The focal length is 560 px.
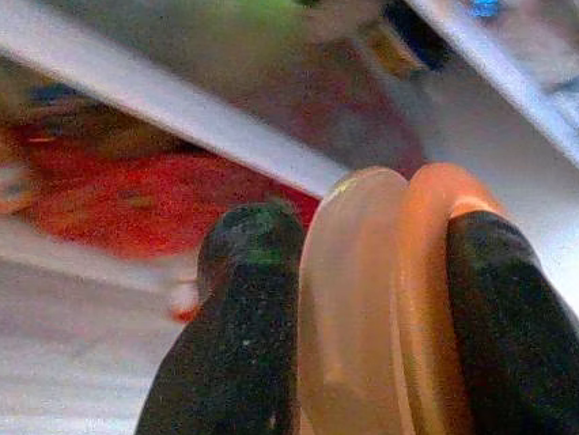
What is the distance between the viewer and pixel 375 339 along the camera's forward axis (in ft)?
0.237

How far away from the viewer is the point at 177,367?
6.5 cm

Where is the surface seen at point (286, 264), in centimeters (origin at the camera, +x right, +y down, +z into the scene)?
(0.0, 0.6, 7.8)

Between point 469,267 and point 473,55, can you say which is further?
point 473,55

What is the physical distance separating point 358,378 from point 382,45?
59.1 centimetres

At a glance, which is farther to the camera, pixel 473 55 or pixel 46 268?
pixel 46 268

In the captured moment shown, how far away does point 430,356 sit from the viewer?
68mm

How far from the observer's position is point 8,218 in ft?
1.455

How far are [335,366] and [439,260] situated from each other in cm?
2.3

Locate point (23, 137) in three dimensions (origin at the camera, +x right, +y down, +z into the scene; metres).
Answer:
(-0.203, -0.061, 0.441)

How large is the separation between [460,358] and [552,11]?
26.0 cm

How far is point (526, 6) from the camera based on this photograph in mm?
267

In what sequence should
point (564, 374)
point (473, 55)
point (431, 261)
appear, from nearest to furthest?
point (564, 374), point (431, 261), point (473, 55)

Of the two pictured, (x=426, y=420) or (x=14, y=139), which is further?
(x=14, y=139)

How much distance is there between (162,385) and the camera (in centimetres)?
6.5

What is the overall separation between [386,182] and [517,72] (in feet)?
0.804

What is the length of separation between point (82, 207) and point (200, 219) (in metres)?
0.095

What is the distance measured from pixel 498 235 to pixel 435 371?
0.93 inches

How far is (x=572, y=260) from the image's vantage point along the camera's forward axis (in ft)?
1.605

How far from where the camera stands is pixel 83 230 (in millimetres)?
468

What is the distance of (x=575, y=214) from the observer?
1.612 ft

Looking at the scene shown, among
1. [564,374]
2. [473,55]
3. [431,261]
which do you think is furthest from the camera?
[473,55]

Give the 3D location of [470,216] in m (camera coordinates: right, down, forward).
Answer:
(0.029, 0.000, 0.087)
